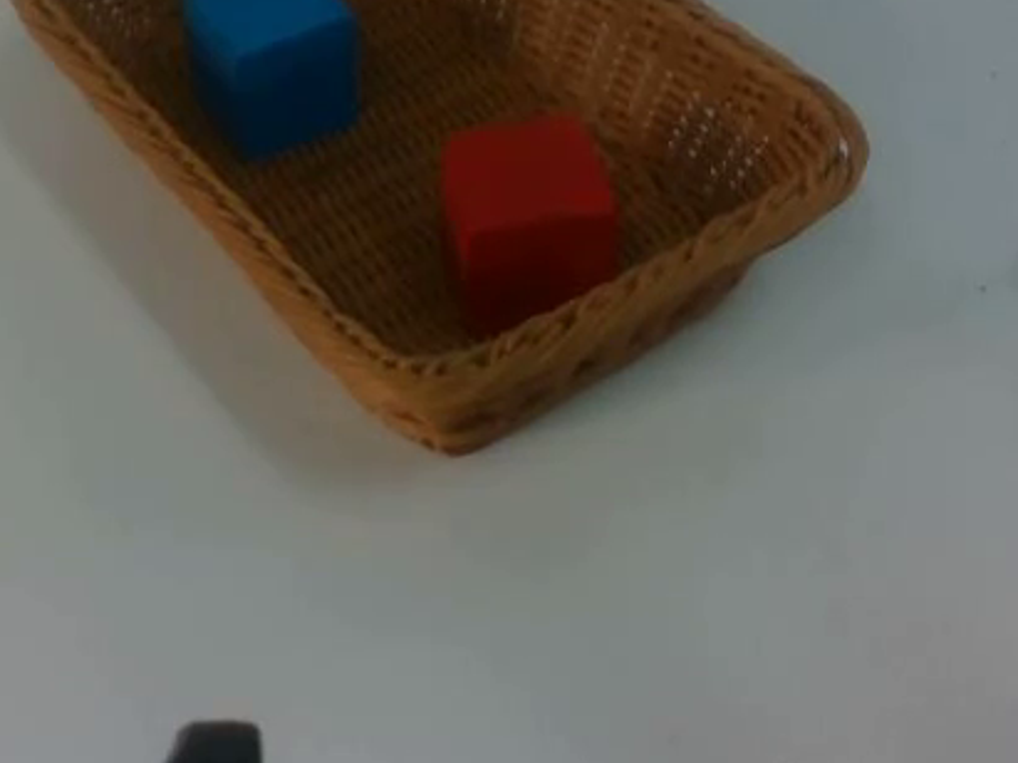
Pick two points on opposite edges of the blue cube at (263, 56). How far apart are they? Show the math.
Physical span ~ 6.7 cm
Edges: (195, 79), (355, 27)
Span in pixels = sqrt((355 - 195)**2 + (79 - 27)**2) = 168 px
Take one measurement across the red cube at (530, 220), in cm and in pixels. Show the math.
Physical span ~ 5.3 cm
Edges: (448, 239), (615, 201)
Span in pixels = sqrt((615 - 448)**2 + (239 - 201)**2) = 171 px
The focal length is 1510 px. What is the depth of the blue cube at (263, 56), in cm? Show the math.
Depth = focal length * physical span / span in pixels = 1510 * 6.7 / 168 = 60.2 cm
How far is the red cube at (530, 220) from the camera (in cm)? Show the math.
Depth = focal length * physical span / span in pixels = 1510 * 5.3 / 171 = 46.8 cm
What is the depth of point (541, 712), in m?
0.44
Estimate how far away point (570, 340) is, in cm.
44.4
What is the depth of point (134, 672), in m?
0.46
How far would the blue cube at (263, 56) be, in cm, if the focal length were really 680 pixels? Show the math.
Depth = focal length * physical span / span in pixels = 680 * 6.7 / 168 = 27.1 cm
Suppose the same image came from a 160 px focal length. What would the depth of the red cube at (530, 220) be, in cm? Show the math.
Depth = focal length * physical span / span in pixels = 160 * 5.3 / 171 = 5.0 cm
